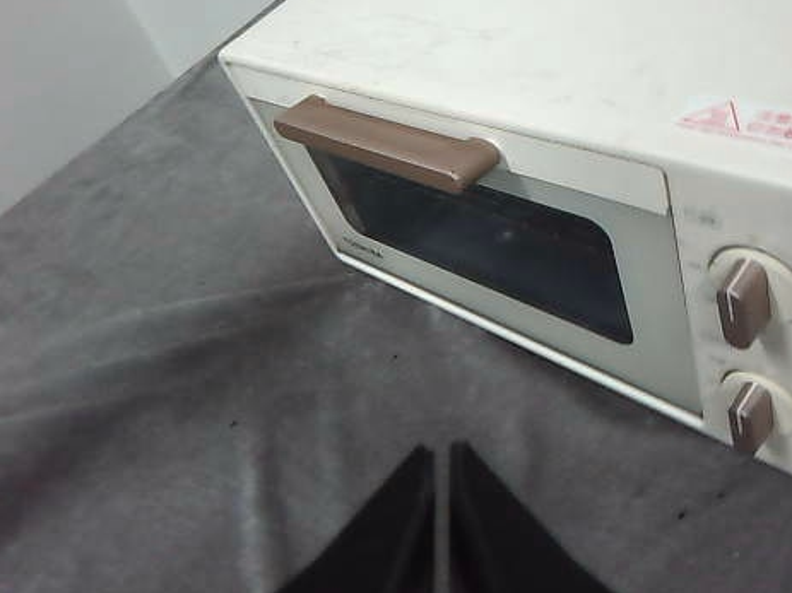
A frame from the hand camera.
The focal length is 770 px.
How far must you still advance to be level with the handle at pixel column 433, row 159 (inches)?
That'd be 9.3 in.
